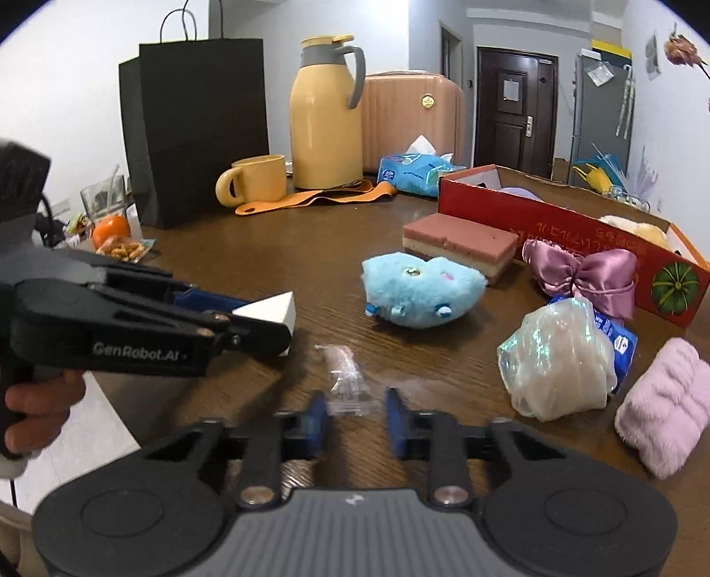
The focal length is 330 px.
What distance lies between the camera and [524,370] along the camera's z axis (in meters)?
0.152

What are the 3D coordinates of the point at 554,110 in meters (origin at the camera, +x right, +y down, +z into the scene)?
(2.668, -2.839, 3.173)

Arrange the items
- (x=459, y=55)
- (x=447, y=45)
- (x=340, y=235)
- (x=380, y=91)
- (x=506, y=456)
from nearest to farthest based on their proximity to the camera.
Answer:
(x=506, y=456), (x=340, y=235), (x=380, y=91), (x=447, y=45), (x=459, y=55)

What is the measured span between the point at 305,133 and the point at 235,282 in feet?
1.267

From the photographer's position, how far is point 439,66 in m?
2.631

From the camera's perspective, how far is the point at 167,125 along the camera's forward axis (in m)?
0.387

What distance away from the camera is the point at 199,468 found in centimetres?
6.3

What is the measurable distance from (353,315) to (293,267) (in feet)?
0.343

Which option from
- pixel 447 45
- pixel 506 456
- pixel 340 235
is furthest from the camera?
pixel 447 45

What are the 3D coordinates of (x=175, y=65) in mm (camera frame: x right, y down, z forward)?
(-285, -403, 342)

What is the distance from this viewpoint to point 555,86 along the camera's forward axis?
296.7cm

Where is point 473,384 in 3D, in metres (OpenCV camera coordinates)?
(0.069, 0.038, 0.185)

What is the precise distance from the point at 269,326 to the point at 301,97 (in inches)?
20.64

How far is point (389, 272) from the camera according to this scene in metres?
0.221

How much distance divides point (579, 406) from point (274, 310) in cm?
18.3

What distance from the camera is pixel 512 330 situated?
0.743 feet

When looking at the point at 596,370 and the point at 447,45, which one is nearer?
the point at 596,370

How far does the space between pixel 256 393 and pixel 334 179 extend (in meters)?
0.495

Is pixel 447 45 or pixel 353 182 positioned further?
pixel 447 45

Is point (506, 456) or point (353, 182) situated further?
point (353, 182)

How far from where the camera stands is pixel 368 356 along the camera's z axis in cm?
20.8

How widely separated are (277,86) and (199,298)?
3.797m

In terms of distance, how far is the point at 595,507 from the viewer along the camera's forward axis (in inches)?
1.72
